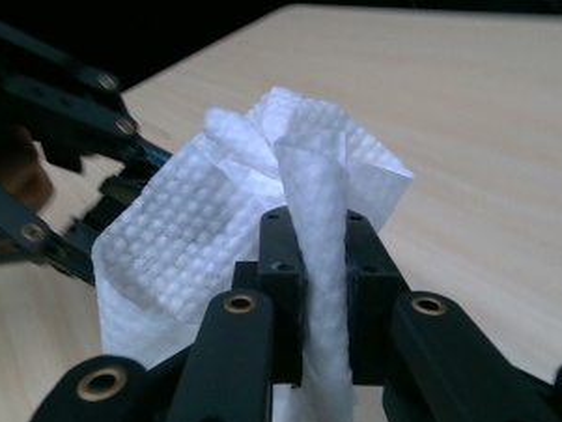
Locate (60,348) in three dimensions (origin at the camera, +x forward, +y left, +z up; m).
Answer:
(0.224, 0.125, -0.078)

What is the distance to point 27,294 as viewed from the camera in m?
0.265

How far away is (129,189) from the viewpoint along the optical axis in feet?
0.480

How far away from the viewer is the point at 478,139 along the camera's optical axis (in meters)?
0.272

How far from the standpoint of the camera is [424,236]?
22.2cm

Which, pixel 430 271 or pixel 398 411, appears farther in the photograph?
pixel 430 271

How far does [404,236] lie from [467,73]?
7.49 inches

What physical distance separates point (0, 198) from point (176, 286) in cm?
7.0

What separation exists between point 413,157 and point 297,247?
21.0 centimetres

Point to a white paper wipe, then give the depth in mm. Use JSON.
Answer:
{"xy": [249, 230], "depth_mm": 111}

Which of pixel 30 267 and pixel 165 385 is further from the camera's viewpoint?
pixel 30 267

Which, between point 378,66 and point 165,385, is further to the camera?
point 378,66

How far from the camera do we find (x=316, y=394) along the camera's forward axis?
0.264 ft

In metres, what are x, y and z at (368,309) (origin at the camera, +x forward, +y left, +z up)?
(0.076, -0.016, -0.018)

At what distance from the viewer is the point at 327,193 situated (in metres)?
0.085

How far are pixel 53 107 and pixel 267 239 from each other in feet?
0.359

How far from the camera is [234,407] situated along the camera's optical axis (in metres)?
0.048

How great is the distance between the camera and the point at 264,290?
7.5 centimetres
